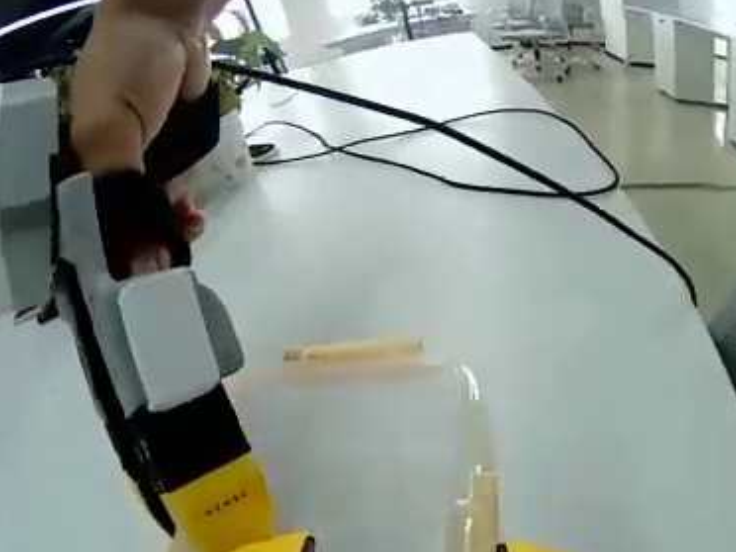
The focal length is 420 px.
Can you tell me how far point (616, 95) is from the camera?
2878mm

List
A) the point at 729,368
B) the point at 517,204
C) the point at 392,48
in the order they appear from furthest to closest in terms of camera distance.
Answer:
the point at 392,48
the point at 517,204
the point at 729,368

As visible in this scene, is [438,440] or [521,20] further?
[521,20]

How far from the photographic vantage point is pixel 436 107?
642 millimetres

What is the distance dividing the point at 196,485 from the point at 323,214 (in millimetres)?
363

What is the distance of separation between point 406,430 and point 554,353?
98mm

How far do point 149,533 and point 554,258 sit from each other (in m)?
0.339

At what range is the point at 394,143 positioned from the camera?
1.812ft

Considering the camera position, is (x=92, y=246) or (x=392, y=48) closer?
(x=92, y=246)

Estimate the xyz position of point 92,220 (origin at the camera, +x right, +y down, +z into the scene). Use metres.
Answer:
(-0.077, -0.019, 0.098)

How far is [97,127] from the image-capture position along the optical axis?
10.6 cm

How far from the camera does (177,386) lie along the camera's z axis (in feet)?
0.318

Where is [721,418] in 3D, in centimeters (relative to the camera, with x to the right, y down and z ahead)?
(18.8, 6.7, 15.4)

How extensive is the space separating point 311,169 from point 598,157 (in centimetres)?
36.4

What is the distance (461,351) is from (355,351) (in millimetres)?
69

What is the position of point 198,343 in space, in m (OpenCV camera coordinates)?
(-0.046, 0.016, 0.105)

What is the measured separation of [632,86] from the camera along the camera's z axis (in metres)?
3.043

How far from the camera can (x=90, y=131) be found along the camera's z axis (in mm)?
105

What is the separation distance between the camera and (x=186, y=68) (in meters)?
0.143

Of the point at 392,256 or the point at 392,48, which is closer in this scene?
the point at 392,256

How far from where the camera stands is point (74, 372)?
375 millimetres

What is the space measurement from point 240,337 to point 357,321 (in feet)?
0.326

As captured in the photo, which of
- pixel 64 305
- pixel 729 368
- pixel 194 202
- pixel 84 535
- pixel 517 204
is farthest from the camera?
pixel 194 202
